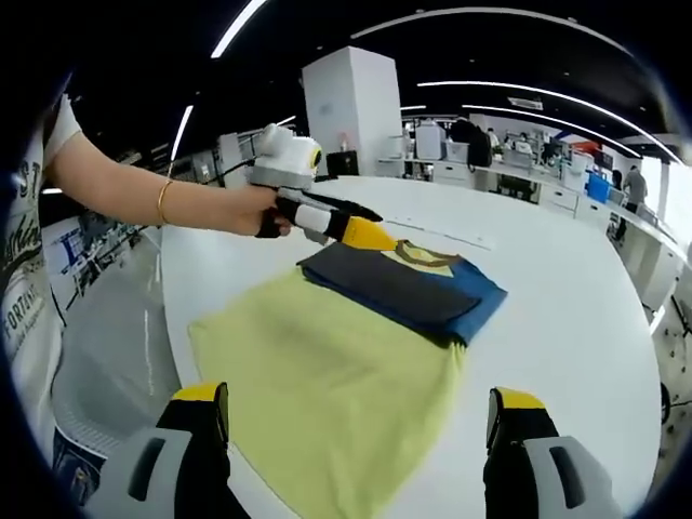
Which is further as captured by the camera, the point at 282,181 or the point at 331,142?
the point at 331,142

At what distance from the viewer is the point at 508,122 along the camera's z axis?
12.116 feet

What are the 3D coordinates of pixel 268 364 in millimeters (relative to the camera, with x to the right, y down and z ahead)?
(-104, 104, 250)

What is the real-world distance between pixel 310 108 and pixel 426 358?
3.844 m

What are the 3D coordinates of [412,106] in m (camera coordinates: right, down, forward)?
(1.501, -4.515, 4.574)

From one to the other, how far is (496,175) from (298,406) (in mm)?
3415

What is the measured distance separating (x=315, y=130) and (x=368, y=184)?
8.962 ft

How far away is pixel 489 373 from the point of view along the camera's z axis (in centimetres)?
20.4

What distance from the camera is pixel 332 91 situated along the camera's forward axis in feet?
7.954

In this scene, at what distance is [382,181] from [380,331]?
1015 millimetres

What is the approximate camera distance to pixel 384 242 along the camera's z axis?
20.9 centimetres

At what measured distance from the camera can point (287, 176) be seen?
0.721ft

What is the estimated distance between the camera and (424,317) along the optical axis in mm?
283

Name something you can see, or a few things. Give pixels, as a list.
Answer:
- white tabletop (573, 313)

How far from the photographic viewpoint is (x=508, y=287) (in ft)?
1.040

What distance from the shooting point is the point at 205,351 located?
0.884 ft

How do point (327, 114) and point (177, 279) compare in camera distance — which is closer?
point (177, 279)

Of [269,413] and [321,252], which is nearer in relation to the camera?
[269,413]
